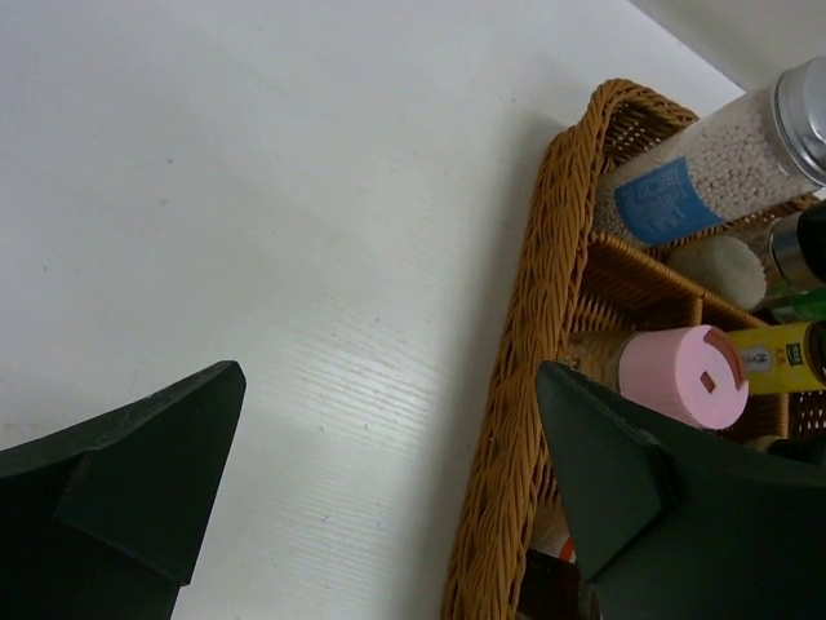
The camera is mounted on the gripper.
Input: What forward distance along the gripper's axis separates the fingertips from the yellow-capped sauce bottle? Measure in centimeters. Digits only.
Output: 7.6
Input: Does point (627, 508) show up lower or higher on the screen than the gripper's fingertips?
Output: Lower.
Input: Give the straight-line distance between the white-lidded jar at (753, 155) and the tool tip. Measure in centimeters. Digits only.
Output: 21.9
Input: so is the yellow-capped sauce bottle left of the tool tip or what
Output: No.
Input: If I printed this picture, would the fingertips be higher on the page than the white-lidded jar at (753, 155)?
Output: No.
